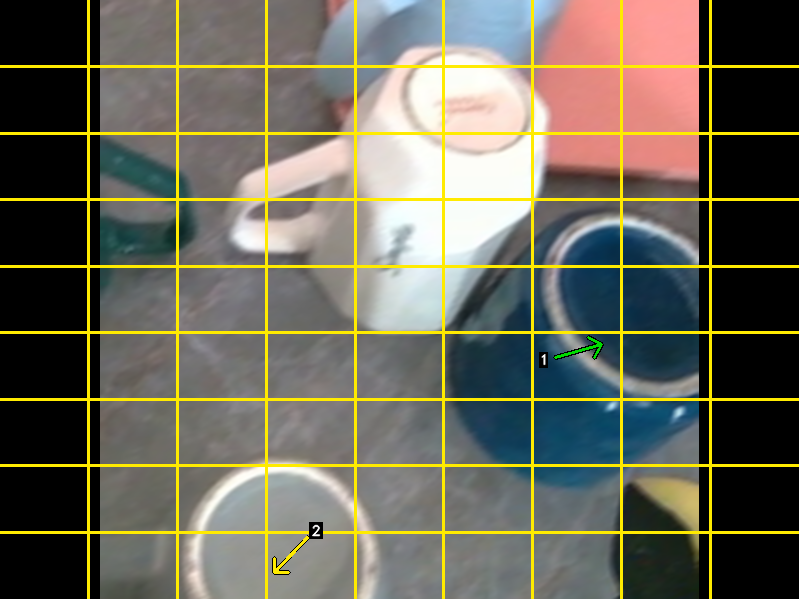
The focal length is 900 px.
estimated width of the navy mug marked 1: 8.0 centimetres.
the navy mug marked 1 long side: 11.4 centimetres.
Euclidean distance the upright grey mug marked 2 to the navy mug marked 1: 13.7 centimetres.
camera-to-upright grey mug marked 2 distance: 24.0 centimetres.
